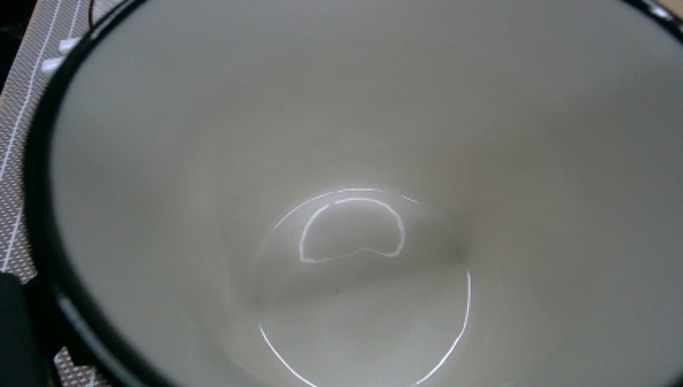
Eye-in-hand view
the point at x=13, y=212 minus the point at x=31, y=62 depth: -5 centimeters
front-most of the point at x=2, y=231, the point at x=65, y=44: The point at x=2, y=231
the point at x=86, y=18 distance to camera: 22 centimeters
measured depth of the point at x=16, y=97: 19 centimeters
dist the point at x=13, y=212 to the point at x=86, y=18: 14 centimeters
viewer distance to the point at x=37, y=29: 21 centimeters
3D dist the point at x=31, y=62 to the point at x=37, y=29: 3 centimeters
